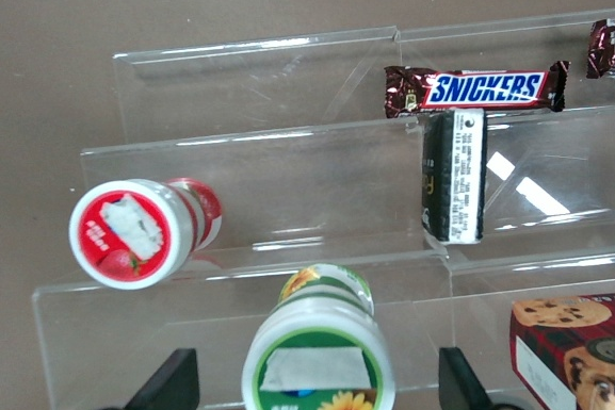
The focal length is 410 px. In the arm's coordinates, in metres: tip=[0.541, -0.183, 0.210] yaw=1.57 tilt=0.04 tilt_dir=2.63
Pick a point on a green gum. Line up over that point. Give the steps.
Green gum: pixel (318, 372)
Spot straight below the gripper: (320, 352)
Error right in the picture ~ 0.000 m
Error up in the picture ~ -0.001 m
Picture right, in the arm's axes = (cos(yaw), sin(yaw)) = (cos(1.57), sin(1.57)) = (0.001, 1.000)
Picture up, in the arm's axes = (-sin(yaw), cos(yaw)) = (-1.000, 0.001)
Move = error right * picture right + error up * picture up = 0.000 * (0.001, 1.000) + (-0.001) * (-1.000, 0.001) = (0.001, 0.000) m
Target = tip + move = (0.541, -0.183) + (0.001, 0.000) = (0.542, -0.183) m
Distance to move = sqrt(0.001**2 + 0.000**2) = 0.001 m
Lined up to begin with (within 0.02 m)? 0.001 < 0.02, so yes
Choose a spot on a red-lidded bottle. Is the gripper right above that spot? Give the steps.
Red-lidded bottle: pixel (132, 229)
Spot straight below the gripper: (320, 352)
Error right in the picture ~ -0.093 m
Error up in the picture ~ 0.043 m
Picture right, in the arm's axes = (cos(yaw), sin(yaw)) = (cos(1.57), sin(1.57)) = (0.001, 1.000)
Picture up, in the arm's axes = (-sin(yaw), cos(yaw)) = (-1.000, 0.001)
Move = error right * picture right + error up * picture up = -0.093 * (0.001, 1.000) + 0.043 * (-1.000, 0.001) = (-0.043, -0.093) m
Target = tip + move = (0.541, -0.183) + (-0.043, -0.093) = (0.498, -0.276) m
Distance to move = sqrt((-0.043)**2 + (-0.093)**2) = 0.102 m
Lined up (within 0.02 m)? 0.102 >= 0.02, so no
